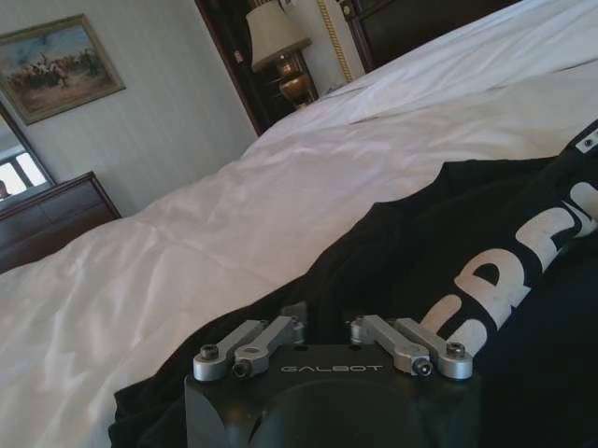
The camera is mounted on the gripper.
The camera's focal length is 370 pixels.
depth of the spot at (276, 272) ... 342 mm
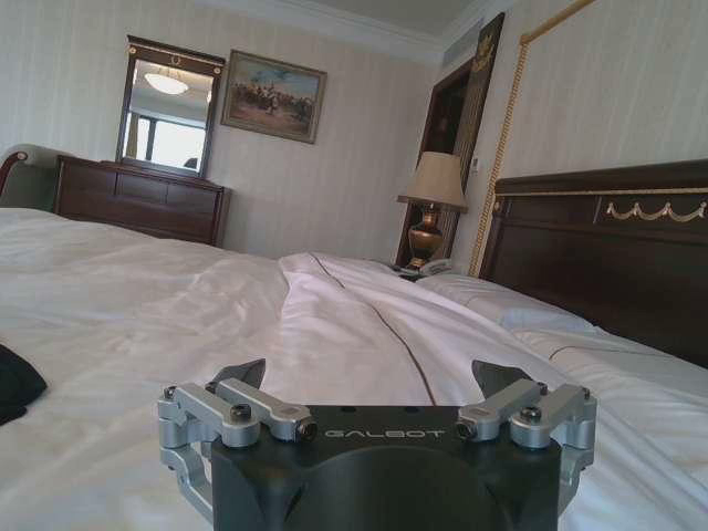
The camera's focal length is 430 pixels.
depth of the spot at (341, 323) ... 661 mm
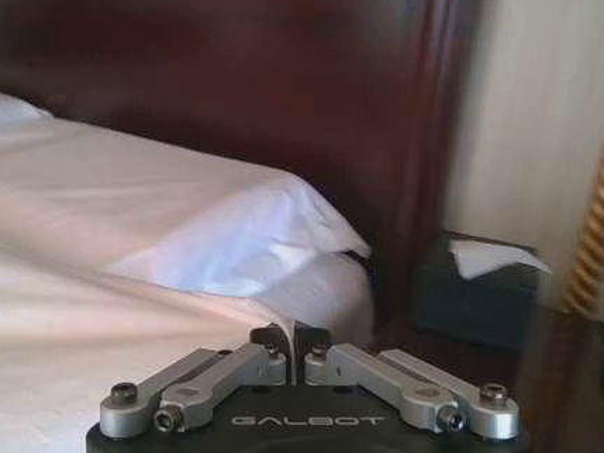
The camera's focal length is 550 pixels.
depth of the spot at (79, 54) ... 1153 mm
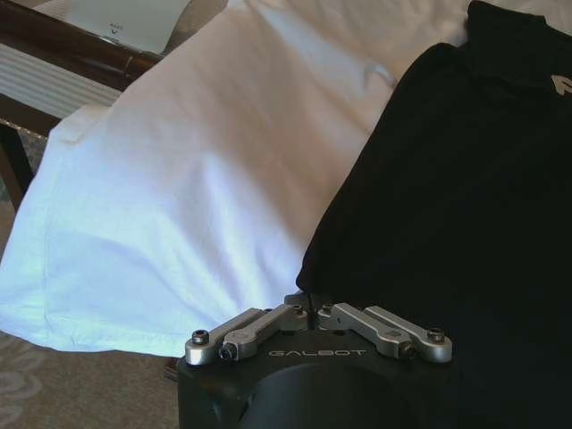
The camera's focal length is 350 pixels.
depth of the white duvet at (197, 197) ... 236 mm
